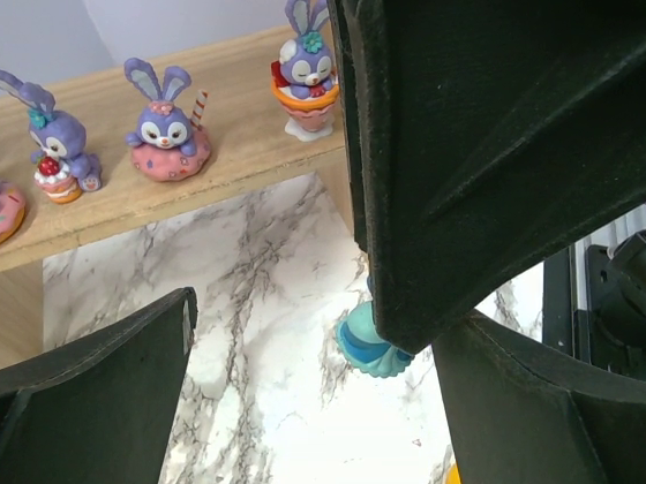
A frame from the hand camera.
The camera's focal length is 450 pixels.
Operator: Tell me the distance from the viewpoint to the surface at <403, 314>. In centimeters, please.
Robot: 10 centimeters
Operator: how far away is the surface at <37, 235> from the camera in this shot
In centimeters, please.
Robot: 31 centimeters
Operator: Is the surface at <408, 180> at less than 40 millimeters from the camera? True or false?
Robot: false
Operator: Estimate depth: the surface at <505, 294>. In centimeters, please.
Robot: 50 centimeters
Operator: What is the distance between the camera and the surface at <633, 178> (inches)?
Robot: 3 inches
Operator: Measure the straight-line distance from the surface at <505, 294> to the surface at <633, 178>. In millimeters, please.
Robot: 458 millimeters
